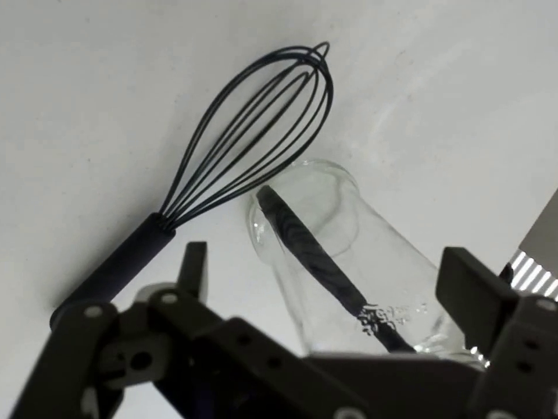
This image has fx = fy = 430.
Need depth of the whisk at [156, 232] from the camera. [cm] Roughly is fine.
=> Somewhere near 28cm.
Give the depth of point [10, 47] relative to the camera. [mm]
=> It's roughly 204mm from the lens.
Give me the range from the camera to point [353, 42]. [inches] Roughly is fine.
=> It's about 11in away.
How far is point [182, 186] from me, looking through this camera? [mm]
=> 282mm, roughly.
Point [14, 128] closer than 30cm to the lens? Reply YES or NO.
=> YES.
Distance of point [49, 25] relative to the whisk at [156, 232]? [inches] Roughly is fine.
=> Estimated: 5in.
